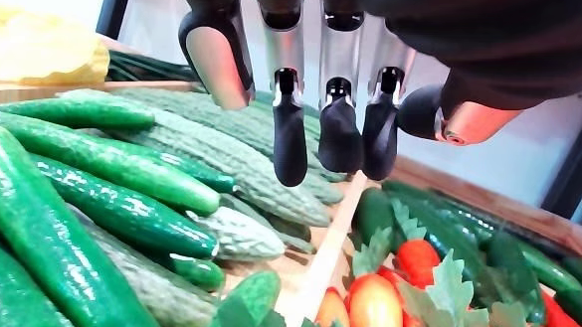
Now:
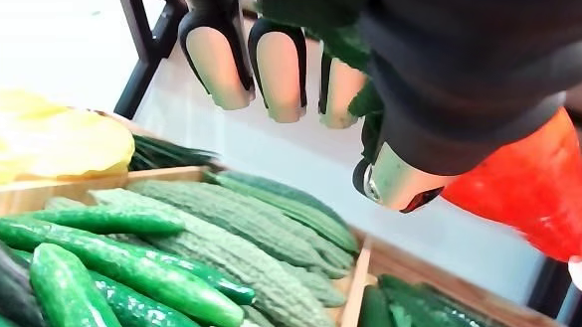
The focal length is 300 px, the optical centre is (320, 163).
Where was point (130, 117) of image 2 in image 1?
[115, 37]
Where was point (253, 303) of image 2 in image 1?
[235, 192]
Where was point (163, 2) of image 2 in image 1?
out of view
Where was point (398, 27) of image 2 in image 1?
on the gripper
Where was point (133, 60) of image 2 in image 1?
out of view
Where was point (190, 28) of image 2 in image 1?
on the gripper
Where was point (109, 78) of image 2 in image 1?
out of view
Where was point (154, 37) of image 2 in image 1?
out of view
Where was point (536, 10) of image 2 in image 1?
on the gripper
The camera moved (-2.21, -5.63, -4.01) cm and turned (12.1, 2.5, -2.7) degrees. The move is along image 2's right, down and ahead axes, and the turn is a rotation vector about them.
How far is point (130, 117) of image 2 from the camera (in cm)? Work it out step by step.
Same point in image 1: (115, 37)
Lens distortion: small
Corrected for the turn = (115, 37) rotated by (-12.1, -2.5, 2.7) degrees = (114, 95)
Parallax in y = 95 - 117 = -22 px
Pixels from centre = 95 - 163 = -68 px
Depth = (focal length · move down - pixels from centre · move ahead) / parallax = (300 · (-5.63) - (-68) · (-4.01)) / (-22) = (-1689 - 272.68) / (-22) = -1961.68 / (-22) = 89.2 cm
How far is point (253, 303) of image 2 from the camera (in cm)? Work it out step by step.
Same point in image 1: (235, 192)
Lens distortion: small
Corrected for the turn = (235, 192) rotated by (-12.1, -2.5, 2.7) degrees = (214, 254)
Parallax in y = 254 - 303 = -49 px
Pixels from centre = 254 - 163 = 91 px
Depth = (focal length · move down - pixels from centre · move ahead) / parallax = (300 · (-5.63) - 91 · (-4.01)) / (-49) = (-1689 - (-364.91)) / (-49) = -1324.09 / (-49) = 27.0 cm
